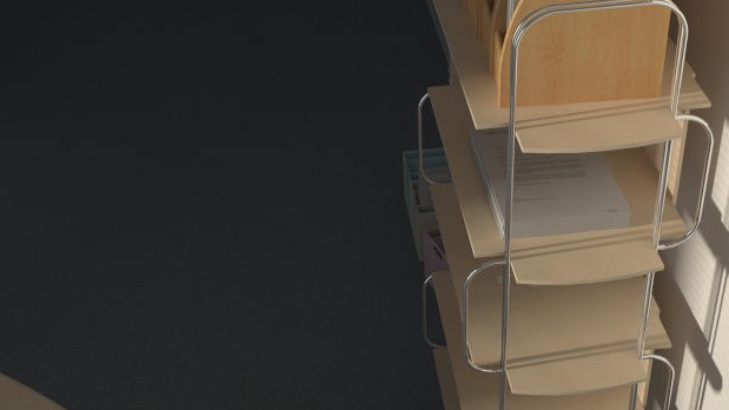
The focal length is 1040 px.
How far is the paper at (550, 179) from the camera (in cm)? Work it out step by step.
Endpoints: (471, 128), (629, 226)
Real span ≈ 32.8 cm
Span in pixels = sqrt((629 - 471)^2 + (226 - 128)^2) = 186 px
Distance from the camera = focal length * real span / span in pixels = 1040 * 32.8 / 186 = 183.4 cm
